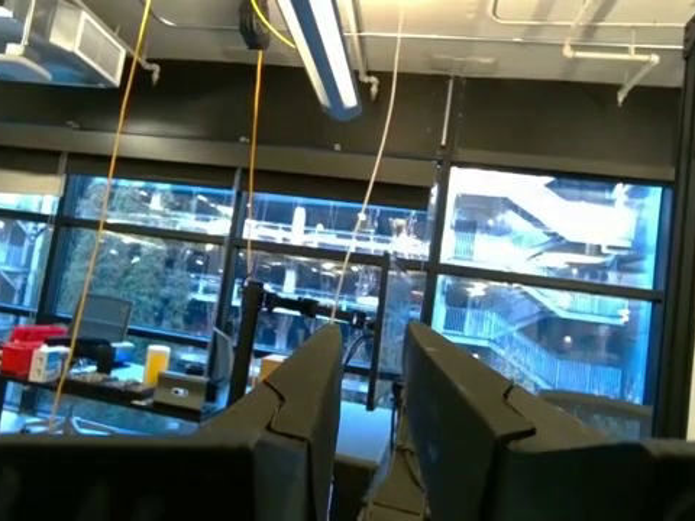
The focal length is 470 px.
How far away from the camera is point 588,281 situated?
345.4 centimetres

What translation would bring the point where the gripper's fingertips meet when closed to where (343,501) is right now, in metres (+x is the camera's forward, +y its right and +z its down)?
(1.040, -0.016, 0.577)

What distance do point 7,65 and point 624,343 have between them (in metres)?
4.979

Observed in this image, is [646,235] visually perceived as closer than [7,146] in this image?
Yes

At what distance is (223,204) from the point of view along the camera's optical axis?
3807 millimetres

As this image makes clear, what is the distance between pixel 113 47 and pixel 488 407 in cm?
426.6

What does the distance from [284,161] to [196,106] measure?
93.1cm

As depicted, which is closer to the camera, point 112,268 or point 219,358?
point 219,358

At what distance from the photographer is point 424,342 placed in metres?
0.091

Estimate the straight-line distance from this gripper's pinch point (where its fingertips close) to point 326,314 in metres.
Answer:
1.352

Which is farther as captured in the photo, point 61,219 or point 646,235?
point 61,219

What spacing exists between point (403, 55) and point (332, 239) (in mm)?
1477

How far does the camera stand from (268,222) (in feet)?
12.181

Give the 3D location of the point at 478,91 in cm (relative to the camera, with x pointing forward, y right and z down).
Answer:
(357.4, 98.5, -127.2)

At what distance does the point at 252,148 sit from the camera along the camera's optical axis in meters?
3.656

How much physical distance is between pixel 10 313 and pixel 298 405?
4.857 m

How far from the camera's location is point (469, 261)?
3.537 meters

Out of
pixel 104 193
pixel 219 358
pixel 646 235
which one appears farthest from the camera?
pixel 104 193

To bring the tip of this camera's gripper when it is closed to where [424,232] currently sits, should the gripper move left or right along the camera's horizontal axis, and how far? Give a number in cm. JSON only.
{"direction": "right", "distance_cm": 57.4}

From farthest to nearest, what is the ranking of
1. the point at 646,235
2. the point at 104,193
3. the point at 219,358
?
the point at 104,193
the point at 646,235
the point at 219,358

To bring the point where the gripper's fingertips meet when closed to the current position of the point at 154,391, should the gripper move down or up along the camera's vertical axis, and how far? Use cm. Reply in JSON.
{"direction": "down", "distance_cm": 59.9}

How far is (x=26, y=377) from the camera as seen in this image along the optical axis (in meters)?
2.247

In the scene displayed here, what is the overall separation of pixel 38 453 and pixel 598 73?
402.8cm

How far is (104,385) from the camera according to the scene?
2.188 metres

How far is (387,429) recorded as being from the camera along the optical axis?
1484 millimetres

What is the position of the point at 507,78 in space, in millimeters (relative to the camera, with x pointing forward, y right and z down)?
(3563, 1198, -1365)

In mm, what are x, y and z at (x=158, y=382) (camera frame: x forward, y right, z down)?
(2179, -897, 580)
